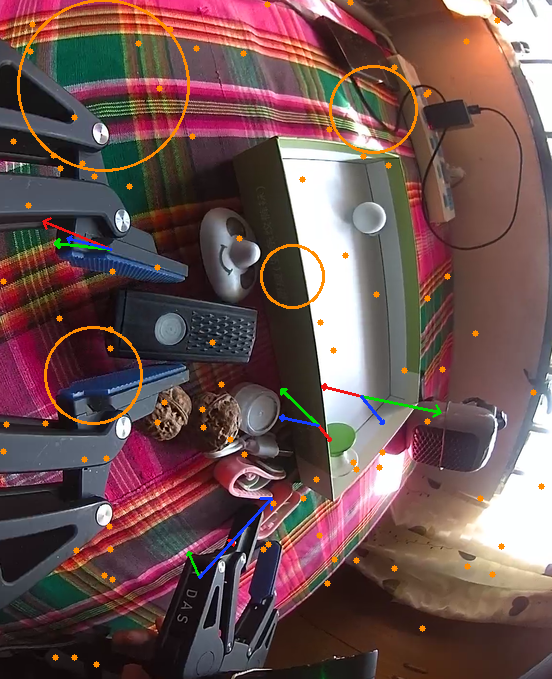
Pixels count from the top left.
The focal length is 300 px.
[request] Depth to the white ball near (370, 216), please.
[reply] 199mm
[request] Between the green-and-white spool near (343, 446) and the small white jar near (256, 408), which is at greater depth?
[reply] the green-and-white spool
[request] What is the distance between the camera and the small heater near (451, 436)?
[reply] 315mm
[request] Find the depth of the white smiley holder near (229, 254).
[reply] 122mm
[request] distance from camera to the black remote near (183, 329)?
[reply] 112mm
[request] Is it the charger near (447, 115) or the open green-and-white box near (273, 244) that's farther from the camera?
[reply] the charger
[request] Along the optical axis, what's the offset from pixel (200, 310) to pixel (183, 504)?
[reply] 35mm
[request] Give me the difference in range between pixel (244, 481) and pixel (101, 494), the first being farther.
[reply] 99mm
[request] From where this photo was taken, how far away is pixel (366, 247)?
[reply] 230mm
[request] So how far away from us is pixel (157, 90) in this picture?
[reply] 100mm
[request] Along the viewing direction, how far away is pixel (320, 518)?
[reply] 264mm
